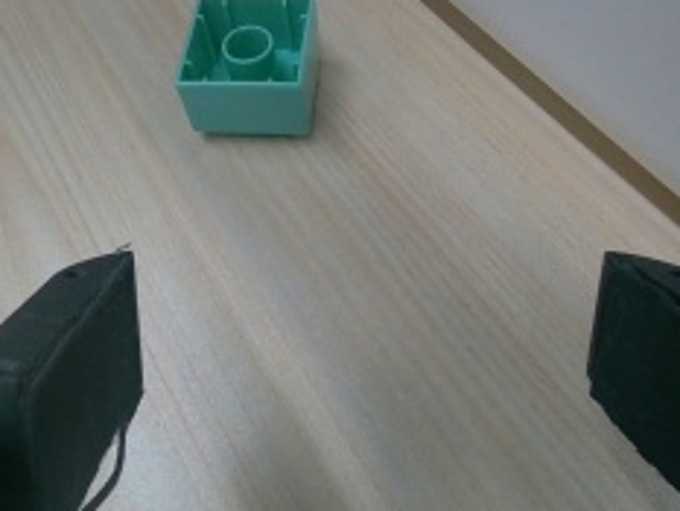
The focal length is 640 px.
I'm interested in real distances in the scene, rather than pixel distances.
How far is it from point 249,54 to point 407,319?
81 millimetres

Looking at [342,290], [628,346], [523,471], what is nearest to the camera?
[628,346]

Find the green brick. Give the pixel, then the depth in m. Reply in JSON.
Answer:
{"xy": [249, 59], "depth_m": 0.166}

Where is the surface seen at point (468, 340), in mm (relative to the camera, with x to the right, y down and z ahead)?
(28, 19, 141)

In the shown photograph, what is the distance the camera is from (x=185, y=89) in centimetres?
15.3

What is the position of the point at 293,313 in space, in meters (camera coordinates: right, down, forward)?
(-0.011, 0.013, 0.146)

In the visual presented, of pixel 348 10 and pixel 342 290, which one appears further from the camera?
pixel 348 10

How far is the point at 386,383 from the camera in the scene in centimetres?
13.8

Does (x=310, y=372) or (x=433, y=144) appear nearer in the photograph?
(x=310, y=372)

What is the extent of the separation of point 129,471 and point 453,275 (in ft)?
0.272

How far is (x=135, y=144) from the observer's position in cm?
17.3

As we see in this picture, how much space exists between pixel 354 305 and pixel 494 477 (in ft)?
0.153

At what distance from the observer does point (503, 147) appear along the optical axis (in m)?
0.165

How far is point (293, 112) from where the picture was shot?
0.520ft

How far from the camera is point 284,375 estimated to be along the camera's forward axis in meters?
0.140

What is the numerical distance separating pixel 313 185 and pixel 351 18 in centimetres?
6.1

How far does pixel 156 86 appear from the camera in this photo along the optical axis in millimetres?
182

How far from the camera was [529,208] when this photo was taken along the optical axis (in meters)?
0.156
